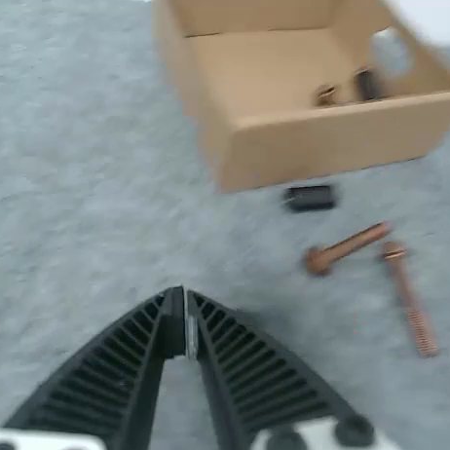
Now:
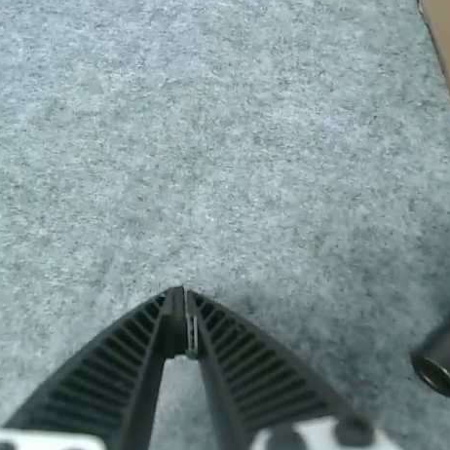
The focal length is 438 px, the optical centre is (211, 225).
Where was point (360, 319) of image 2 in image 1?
hidden
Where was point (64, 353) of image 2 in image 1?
out of view
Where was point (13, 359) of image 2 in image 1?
out of view
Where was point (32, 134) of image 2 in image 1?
out of view
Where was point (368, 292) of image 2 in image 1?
hidden
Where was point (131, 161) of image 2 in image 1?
out of view
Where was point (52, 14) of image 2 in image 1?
out of view
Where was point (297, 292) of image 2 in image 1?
hidden
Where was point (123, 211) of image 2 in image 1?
out of view
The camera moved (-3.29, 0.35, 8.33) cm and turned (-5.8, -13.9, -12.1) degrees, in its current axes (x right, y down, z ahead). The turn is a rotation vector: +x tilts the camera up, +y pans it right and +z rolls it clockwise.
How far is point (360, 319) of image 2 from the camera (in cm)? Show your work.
Same point in image 1: hidden, so can't triangulate
Depth by eye ≈ 17.1 cm
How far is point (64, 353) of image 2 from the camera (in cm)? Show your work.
Same point in image 1: out of view, so can't triangulate
Depth by eye ≈ 16.1 cm
